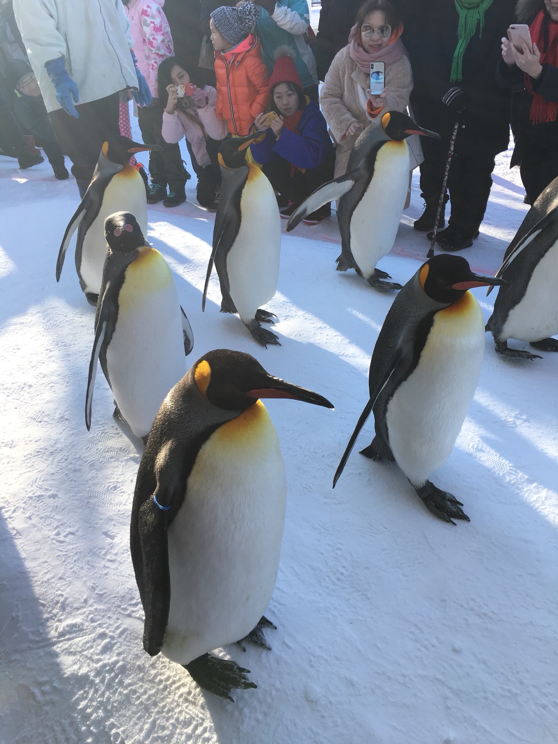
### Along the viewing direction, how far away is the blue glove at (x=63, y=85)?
The blue glove at (x=63, y=85) sits about 3.3 m away.

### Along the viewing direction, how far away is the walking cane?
The walking cane sits about 3.5 m away.

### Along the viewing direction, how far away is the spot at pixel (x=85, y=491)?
The spot at pixel (x=85, y=491) sits about 2.3 m away.

